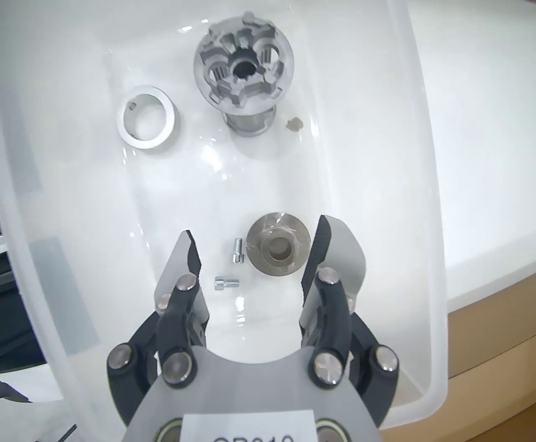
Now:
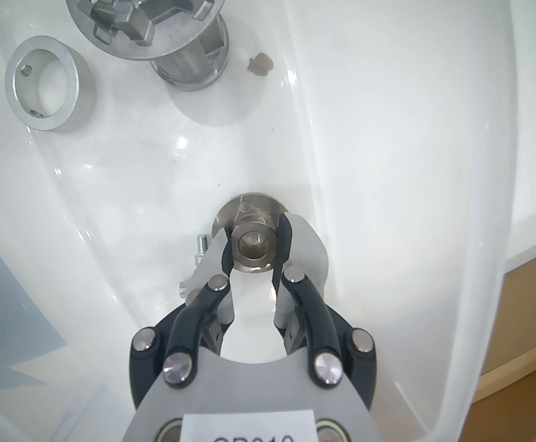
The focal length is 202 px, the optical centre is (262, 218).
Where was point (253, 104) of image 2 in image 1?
[287, 148]
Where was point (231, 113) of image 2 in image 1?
[272, 153]
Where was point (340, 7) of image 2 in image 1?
[349, 92]
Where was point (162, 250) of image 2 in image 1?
[204, 249]
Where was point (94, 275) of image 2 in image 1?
[142, 266]
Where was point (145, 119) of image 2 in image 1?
[211, 151]
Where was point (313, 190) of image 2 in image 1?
[326, 212]
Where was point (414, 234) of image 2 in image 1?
[406, 254]
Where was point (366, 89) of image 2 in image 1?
[366, 145]
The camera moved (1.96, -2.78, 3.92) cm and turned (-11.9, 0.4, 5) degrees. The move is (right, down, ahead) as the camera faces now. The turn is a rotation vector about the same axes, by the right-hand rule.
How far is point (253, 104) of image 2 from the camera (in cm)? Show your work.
Same point in image 1: (287, 148)
Lens distortion: small
Corrected for the turn = (287, 148) rotated by (11.9, -0.4, -5) degrees = (279, 95)
Disparity in x = 279 - 253 = 26 px
Pixels from centre = 279 - 262 = 17 px
Depth = (focal length × move right - pixels from centre × move ahead) / disparity = (202 × 1.96 - 17 × 3.92) / 26 = (395.92 - 66.64) / 26 = 329.28 / 26 = 12.7 cm
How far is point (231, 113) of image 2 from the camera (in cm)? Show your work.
Same point in image 1: (272, 153)
Lens distortion: small
Corrected for the turn = (272, 153) rotated by (11.9, -0.4, -5) degrees = (263, 102)
Disparity in x = 263 - 231 = 32 px
Pixels from centre = 263 - 262 = 1 px
Depth = (focal length × move right - pixels from centre × move ahead) / disparity = (202 × 1.96 - 1 × 3.92) / 32 = (395.92 - 3.92) / 32 = 392 / 32 = 12.2 cm
